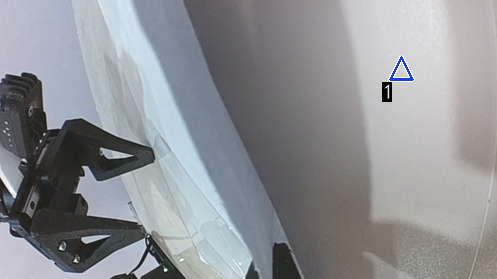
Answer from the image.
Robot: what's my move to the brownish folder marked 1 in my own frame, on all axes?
right by 2.9 centimetres; up by 7.0 centimetres; back by 0.5 centimetres
